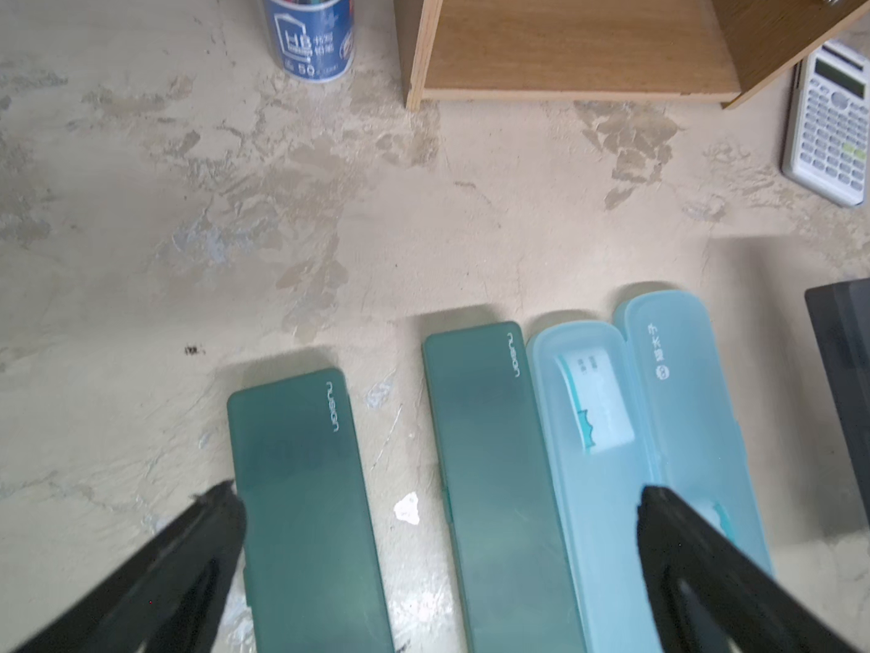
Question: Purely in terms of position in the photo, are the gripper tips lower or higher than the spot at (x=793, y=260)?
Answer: lower

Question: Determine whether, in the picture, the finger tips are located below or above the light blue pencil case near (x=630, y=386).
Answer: below

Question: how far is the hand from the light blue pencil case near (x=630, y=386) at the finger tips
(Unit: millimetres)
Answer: 245

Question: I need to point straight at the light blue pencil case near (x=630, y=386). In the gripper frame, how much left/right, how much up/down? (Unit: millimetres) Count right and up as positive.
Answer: (134, -116)

